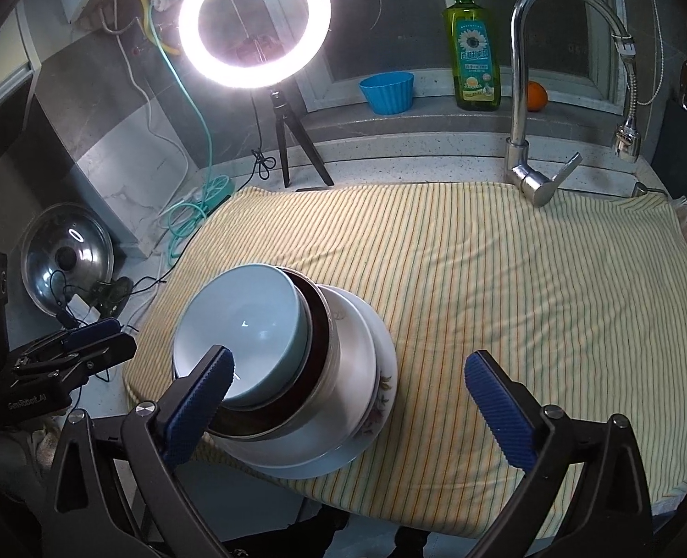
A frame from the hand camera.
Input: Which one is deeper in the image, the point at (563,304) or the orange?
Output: The orange is the more distant one.
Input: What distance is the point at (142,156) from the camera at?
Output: Roughly 538 millimeters from the viewpoint.
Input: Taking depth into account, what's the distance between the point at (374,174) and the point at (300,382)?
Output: Straight line: 440 millimeters.
